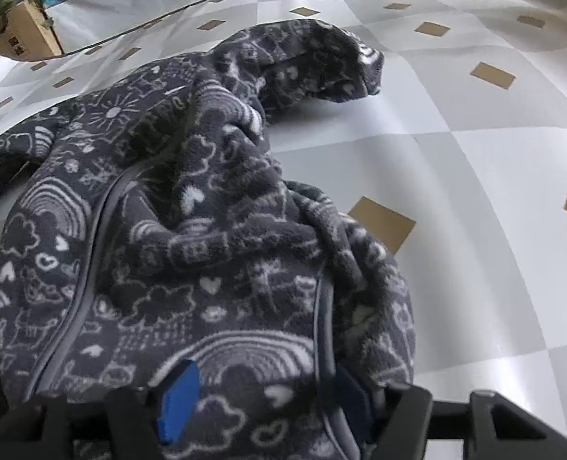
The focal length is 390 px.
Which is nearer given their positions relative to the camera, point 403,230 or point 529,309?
point 529,309

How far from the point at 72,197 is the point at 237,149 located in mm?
108

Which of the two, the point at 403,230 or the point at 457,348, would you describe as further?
the point at 403,230

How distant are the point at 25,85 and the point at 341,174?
885 millimetres

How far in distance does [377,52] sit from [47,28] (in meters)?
1.664

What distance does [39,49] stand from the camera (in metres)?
1.319

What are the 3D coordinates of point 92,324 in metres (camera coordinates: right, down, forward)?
(-0.098, 0.046, 0.177)

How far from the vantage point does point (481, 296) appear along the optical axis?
0.629 feet

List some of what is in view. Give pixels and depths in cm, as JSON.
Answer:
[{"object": "checked tablecloth", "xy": [519, 168], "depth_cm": 25.0}, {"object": "zipper", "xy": [87, 272], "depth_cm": 19.5}]

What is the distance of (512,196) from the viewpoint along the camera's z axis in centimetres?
23.4

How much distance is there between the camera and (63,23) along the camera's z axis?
134.0cm

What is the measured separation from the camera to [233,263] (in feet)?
0.593

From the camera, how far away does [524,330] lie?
17.3cm

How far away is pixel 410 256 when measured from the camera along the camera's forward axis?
0.218m

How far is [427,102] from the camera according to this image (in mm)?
319

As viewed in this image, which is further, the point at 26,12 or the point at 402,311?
the point at 26,12

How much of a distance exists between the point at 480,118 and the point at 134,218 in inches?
11.13

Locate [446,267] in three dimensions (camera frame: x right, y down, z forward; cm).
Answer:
(9.4, 1.9, 20.8)
